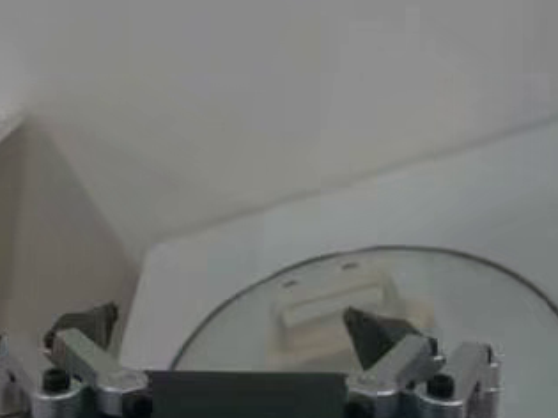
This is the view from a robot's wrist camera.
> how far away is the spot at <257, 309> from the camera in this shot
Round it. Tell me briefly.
50 cm from the camera.
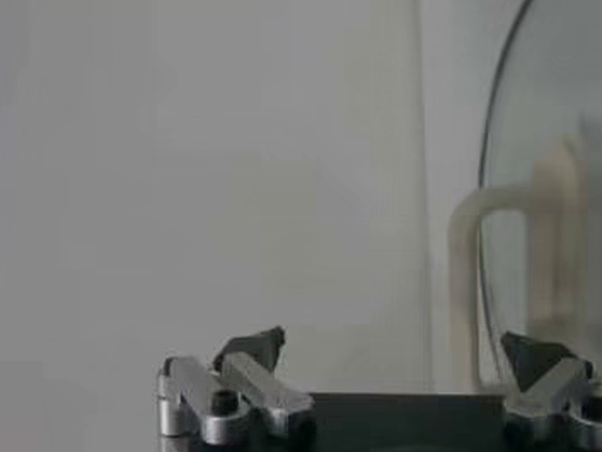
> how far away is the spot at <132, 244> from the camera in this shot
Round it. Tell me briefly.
49 cm from the camera.
